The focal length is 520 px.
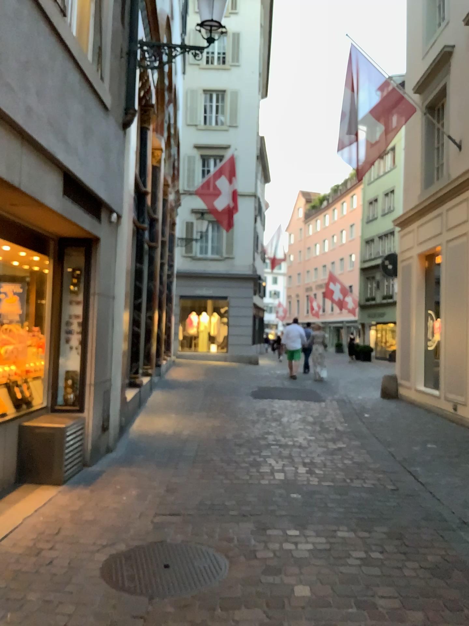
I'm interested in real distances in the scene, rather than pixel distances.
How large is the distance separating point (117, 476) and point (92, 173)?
2.67 meters

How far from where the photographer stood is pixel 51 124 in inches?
144

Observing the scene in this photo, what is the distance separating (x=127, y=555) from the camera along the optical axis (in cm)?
310

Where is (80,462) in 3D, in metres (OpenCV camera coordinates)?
(-1.44, 1.47, 4.94)

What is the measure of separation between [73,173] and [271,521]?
301 cm

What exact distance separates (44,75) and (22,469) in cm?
308

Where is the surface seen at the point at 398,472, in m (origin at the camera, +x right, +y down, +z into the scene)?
(1.54, 1.55, 4.90)

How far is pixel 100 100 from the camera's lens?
16.0 feet

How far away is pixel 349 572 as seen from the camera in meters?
2.90

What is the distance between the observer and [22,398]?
4.56 metres

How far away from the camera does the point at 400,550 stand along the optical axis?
10.5 ft

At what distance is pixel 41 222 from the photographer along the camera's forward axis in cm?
436

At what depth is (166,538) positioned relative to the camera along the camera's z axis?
335 cm

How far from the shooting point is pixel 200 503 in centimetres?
396

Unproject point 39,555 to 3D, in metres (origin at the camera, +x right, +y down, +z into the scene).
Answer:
(-1.12, 1.43, 3.03)

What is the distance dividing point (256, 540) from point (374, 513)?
1.01 metres
